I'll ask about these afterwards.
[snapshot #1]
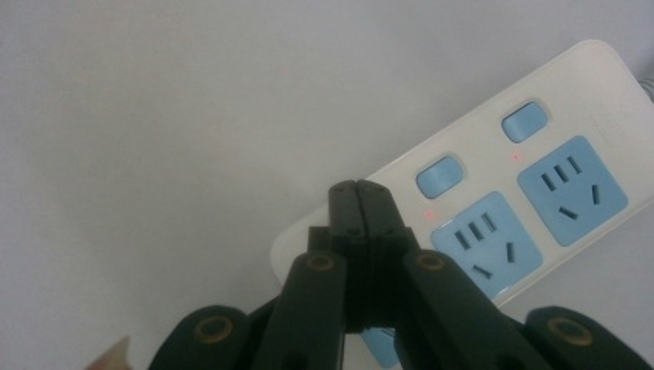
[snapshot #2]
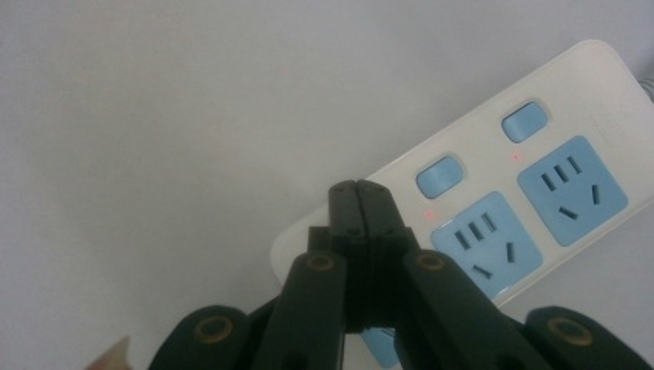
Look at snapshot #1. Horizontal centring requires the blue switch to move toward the left.
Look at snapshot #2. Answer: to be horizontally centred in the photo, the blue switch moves left.
